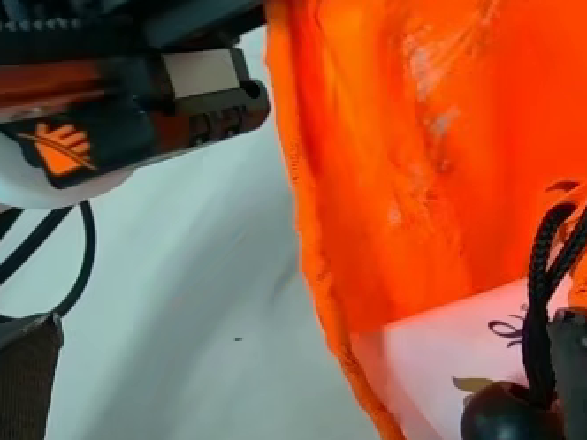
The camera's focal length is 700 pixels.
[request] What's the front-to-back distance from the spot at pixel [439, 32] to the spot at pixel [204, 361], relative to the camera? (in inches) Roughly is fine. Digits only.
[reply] 9
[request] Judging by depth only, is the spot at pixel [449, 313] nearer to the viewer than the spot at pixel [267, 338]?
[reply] Yes
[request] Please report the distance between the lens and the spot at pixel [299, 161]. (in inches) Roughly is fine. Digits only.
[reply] 5
